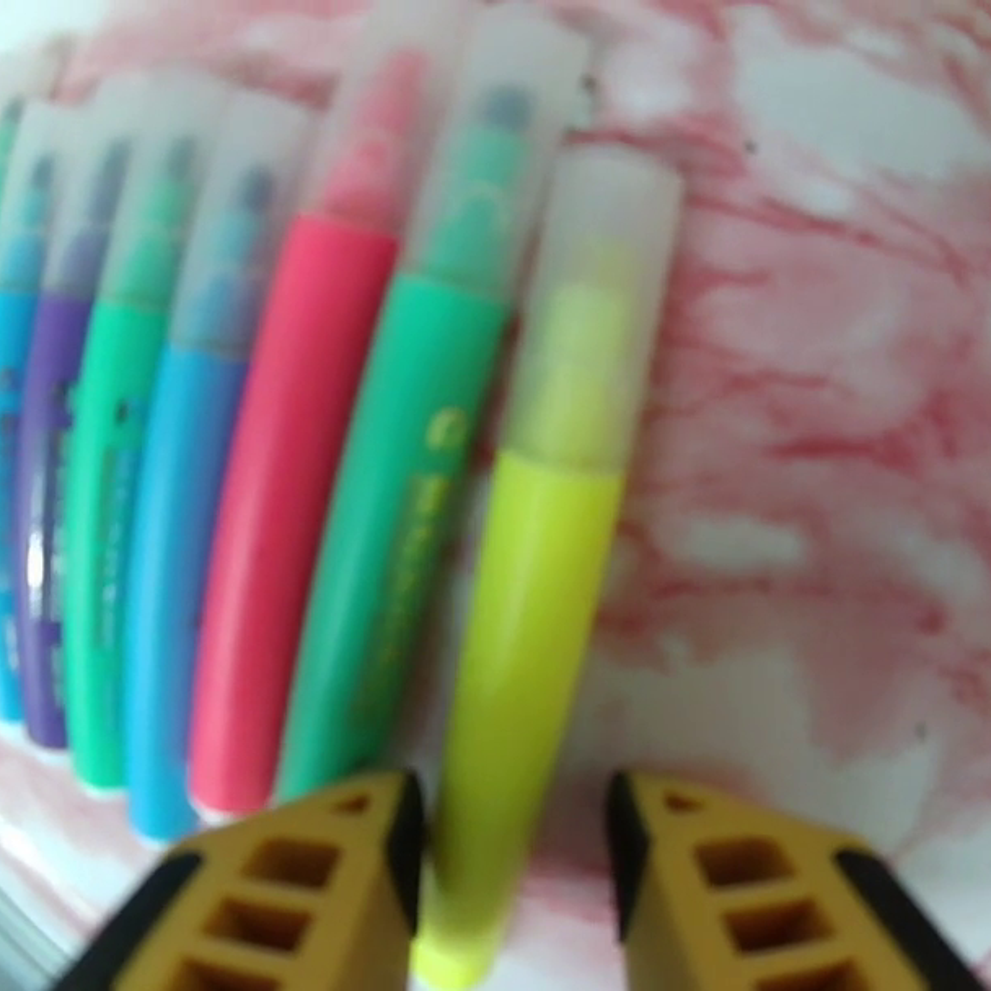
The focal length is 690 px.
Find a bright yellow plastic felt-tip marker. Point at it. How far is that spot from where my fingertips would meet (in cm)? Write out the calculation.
Where the fingertips would meet: at (537, 807), depth: about 9.0 cm
Bright yellow plastic felt-tip marker: at (615, 204), depth: about 7.3 cm
Ahead = object depth - fingertip depth = 7.3 - 9.0 = -1.7 cm
Right of the fingertips: about 0.8 cm
Down from the fingertips: about -7.9 cm
Straight-line distance = sqrt(ahead^2 + right^2 + down^2) = sqrt((-1.7)^2 + 0.8^2 + (-7.9)^2) = 8.1 cm
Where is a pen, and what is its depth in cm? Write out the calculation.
Location: (447, 307)
Opposite edges: (360, 390), (474, 424)
Span in pixels = sqrt((474 - 360)^2 + (424 - 390)^2) = 119 px
Actual span: about 1.4 cm
Depth = focal length * actual span / span in pixels = 690 * 1.4 / 119 = 8.1 cm
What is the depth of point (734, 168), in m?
0.076
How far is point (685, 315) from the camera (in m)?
0.081
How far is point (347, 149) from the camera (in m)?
0.086
